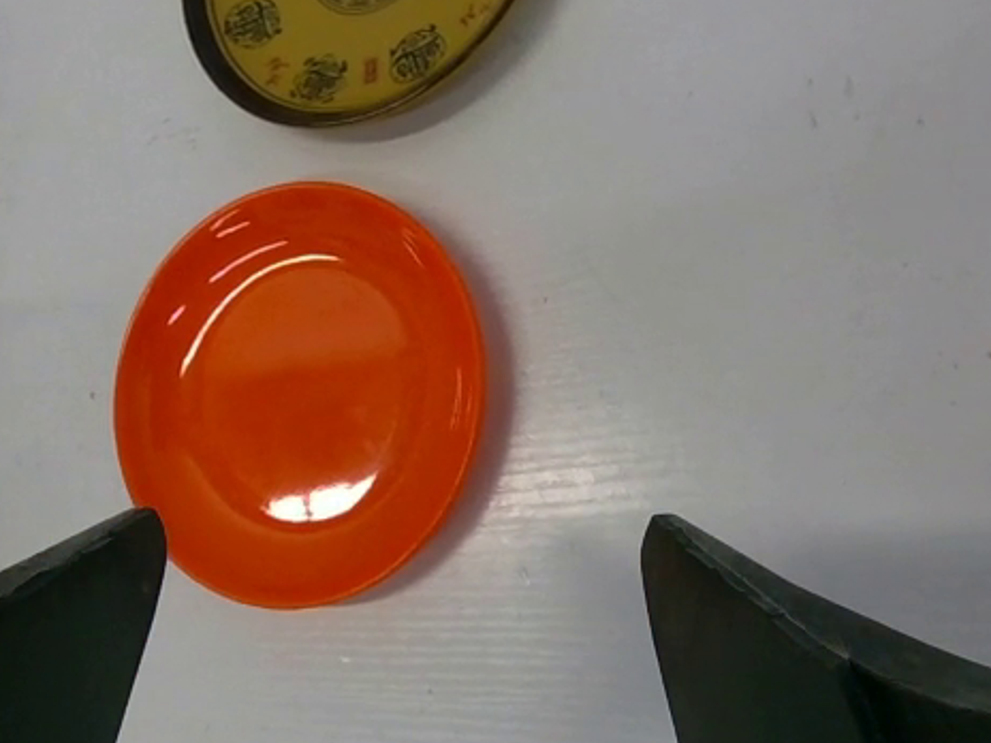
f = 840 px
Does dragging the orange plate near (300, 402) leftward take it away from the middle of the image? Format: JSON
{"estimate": "yes"}
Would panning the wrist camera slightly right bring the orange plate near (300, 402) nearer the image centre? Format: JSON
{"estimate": "no"}
